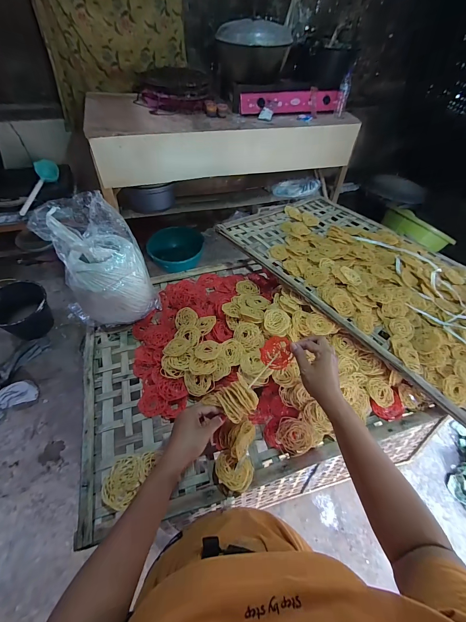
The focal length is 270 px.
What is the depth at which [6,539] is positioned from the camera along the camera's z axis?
117.2cm

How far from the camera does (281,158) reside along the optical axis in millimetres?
1903

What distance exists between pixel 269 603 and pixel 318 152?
223.8cm

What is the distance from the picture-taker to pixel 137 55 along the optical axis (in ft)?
5.809

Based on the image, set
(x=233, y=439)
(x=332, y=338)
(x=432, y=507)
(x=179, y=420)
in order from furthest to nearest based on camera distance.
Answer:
(x=432, y=507), (x=332, y=338), (x=233, y=439), (x=179, y=420)

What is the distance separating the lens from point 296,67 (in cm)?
175.9

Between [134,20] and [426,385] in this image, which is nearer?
[426,385]

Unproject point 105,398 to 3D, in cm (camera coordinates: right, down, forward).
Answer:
(-28.2, 19.3, 59.9)

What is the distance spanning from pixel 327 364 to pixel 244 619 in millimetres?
326

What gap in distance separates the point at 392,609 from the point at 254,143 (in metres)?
2.067

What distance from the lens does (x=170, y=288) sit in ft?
2.626

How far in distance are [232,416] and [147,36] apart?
238.0 centimetres

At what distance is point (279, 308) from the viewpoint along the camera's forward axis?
0.704m

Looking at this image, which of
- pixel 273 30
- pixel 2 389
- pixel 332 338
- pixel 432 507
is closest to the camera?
pixel 332 338

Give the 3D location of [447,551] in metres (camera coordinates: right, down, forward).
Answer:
(0.278, 0.312, 0.350)

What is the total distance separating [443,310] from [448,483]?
118.7 cm

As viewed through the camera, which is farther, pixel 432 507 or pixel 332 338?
pixel 432 507

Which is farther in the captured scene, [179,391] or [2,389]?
[2,389]

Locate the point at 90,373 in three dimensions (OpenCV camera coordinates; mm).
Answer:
(-330, 144, 625)

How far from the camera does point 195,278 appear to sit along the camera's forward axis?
2.741 feet

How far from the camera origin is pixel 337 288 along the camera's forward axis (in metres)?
0.714

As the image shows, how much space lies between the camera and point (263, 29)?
157.2 cm

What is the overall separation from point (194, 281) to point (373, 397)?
564 mm
